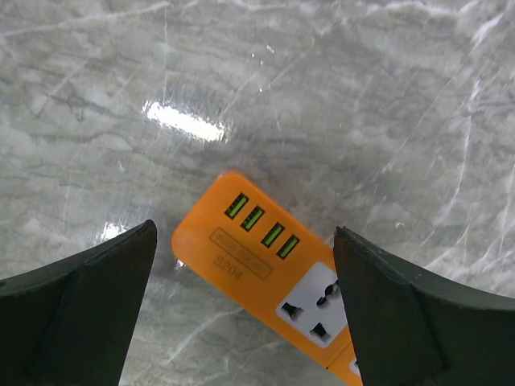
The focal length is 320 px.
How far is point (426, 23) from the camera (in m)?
0.170
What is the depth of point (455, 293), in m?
0.072
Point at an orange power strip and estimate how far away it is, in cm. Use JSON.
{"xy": [236, 237], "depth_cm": 14.6}
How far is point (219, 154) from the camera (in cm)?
17.1
